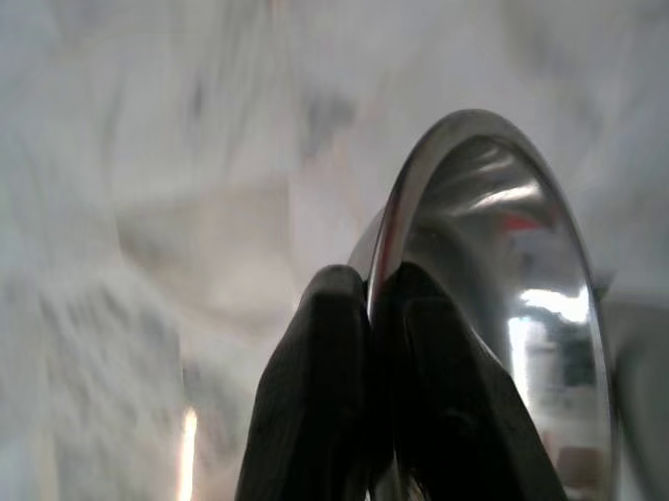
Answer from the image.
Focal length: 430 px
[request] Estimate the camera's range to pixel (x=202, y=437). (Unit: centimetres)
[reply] 83.5
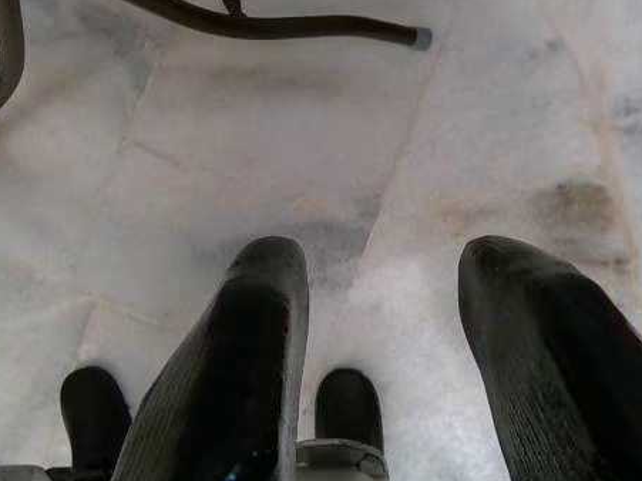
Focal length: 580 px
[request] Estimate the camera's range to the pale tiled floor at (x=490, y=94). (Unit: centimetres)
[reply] 68.1
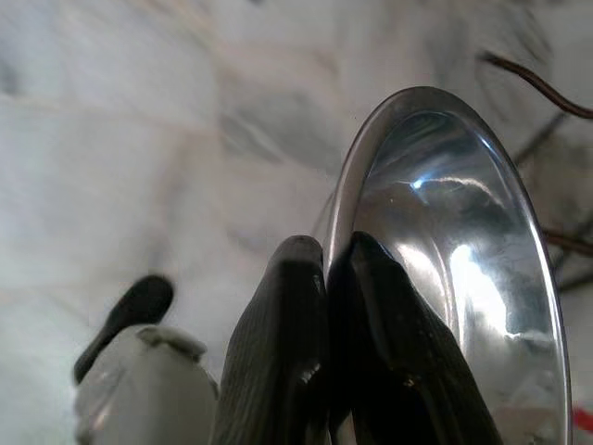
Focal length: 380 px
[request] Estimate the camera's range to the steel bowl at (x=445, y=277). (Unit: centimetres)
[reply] 18.3
